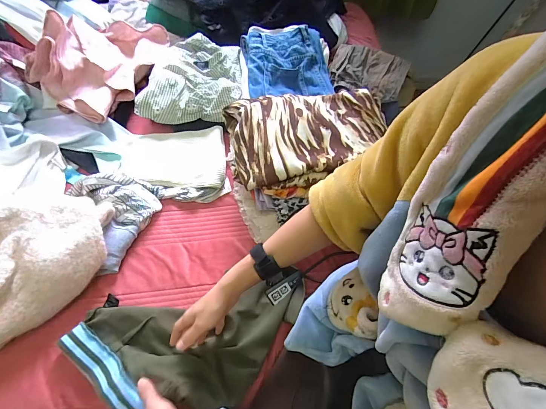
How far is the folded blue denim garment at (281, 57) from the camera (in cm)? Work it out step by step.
Opposite edges: (241, 60), (328, 60)
Physical size ≈ 25.1 cm
Size in pixels = 328 - 241 = 87 px
Focal length ≈ 290 px
Depth = focal length * physical size / size in pixels = 290 * 25.1 / 87 = 83.7 cm
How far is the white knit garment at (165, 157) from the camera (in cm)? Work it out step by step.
Opposite edges: (121, 157), (225, 157)
Physical size ≈ 26.5 cm
Size in pixels = 225 - 121 = 104 px
Depth = focal length * physical size / size in pixels = 290 * 26.5 / 104 = 73.9 cm
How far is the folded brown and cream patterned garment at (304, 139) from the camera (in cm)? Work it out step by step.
Opposite edges: (230, 142), (387, 128)
Physical size ≈ 35.2 cm
Size in pixels = sqrt((387 - 230)^2 + (142 - 128)^2) = 158 px
Depth = focal length * physical size / size in pixels = 290 * 35.2 / 158 = 64.6 cm
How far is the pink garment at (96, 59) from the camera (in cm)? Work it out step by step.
Opposite edges: (46, 12), (155, 61)
Physical size ≈ 32.2 cm
Size in pixels = sqrt((155 - 46)^2 + (61 - 12)^2) = 120 px
Depth = focal length * physical size / size in pixels = 290 * 32.2 / 120 = 77.8 cm
